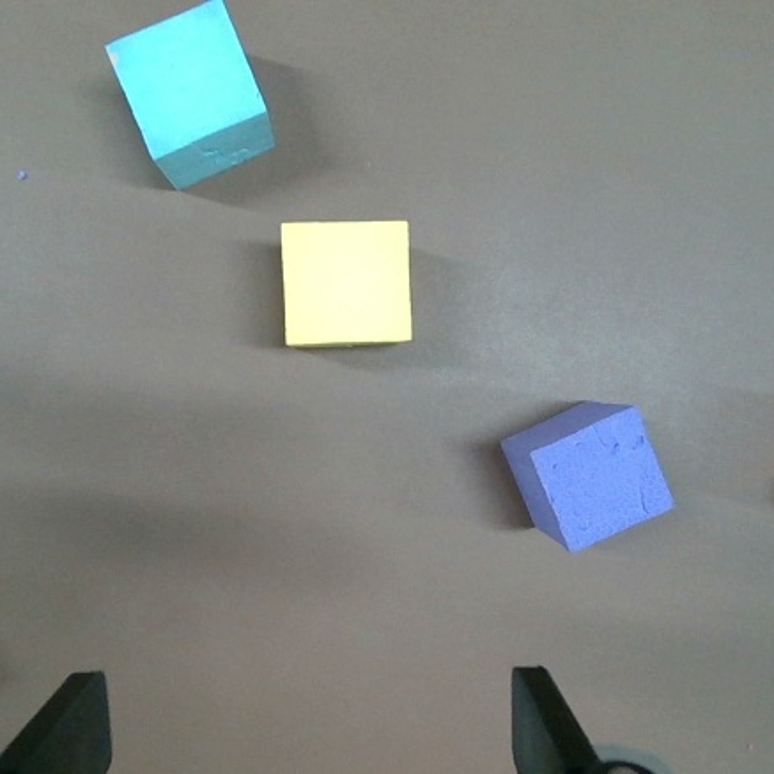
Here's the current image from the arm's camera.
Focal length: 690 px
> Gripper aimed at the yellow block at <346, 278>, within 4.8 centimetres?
No
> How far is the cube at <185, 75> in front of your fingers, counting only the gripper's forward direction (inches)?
About 7.6 inches
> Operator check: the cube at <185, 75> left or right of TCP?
Left
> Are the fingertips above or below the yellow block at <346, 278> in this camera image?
Below
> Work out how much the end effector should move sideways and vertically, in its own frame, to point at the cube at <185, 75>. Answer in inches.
2.8 inches to the left, then 8.3 inches up
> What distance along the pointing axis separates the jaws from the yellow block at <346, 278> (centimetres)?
About 19.2 centimetres
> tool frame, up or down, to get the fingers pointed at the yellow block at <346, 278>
Up
